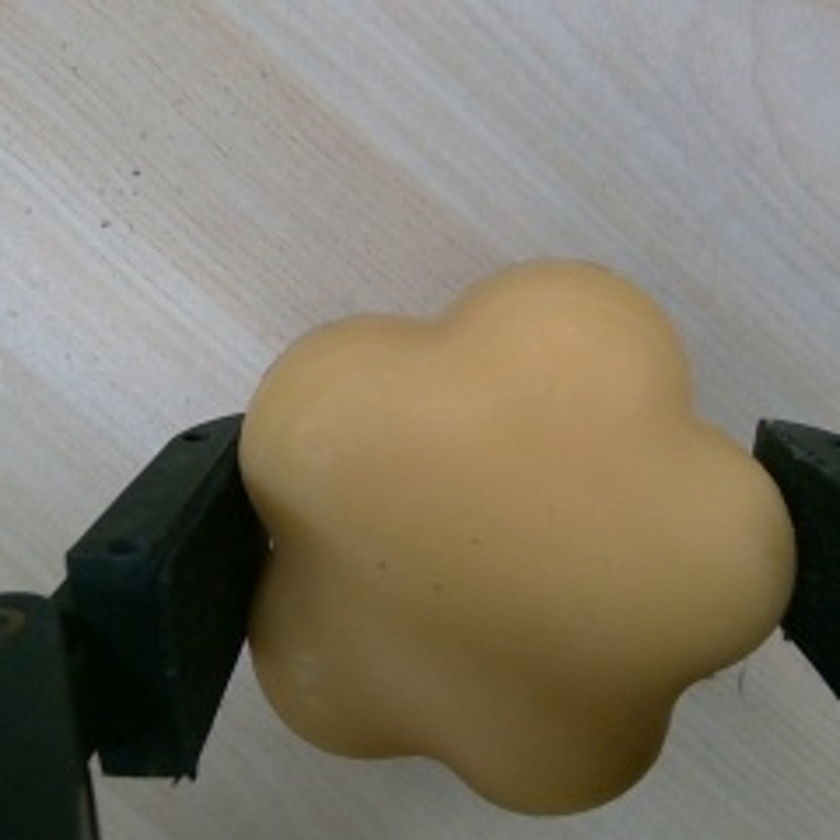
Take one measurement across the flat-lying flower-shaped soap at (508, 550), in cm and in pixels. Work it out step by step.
True size ≈ 6.0 cm
Edge pixels: (254, 630), (762, 471)
Apparent size = √((762 − 254)² + (630 − 471)²) = 532 px
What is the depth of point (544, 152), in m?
0.150
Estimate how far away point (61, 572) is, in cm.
16.1
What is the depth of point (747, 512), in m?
0.079
